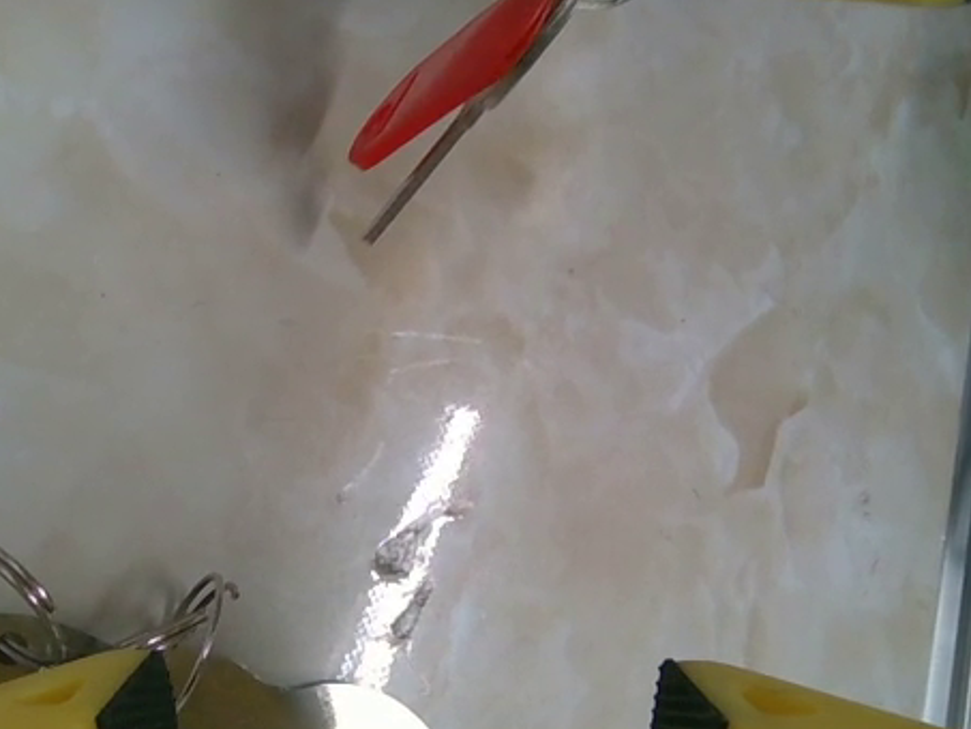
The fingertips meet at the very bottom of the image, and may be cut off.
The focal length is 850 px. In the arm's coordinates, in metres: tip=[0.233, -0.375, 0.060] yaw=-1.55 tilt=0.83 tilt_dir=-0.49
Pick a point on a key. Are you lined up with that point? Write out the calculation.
Key: at (455, 65)
Where the gripper would land if it went straight down: (279, 669)
Offset right in the image ≈ 0.005 m
Offset up in the image ≈ 0.080 m
Image right, in the arm's axes = (cos(yaw), sin(yaw)) = (cos(-1.55), sin(-1.55)) = (0.021, -1.000)
Image up, in the arm's axes = (-sin(yaw), cos(yaw)) = (1.000, 0.021)
Move = offset right · image right + offset up · image up = 0.005 · (0.021, -1.000) + 0.080 · (1.000, 0.021) = (0.080, -0.003) m
Target = tip + move = (0.233, -0.375) + (0.080, -0.003) = (0.313, -0.378) m
Length of the move = √(0.080² + (-0.003)²) = 0.080 m
Lined up (within 0.02 m)? 0.080 ≥ 0.02, so no
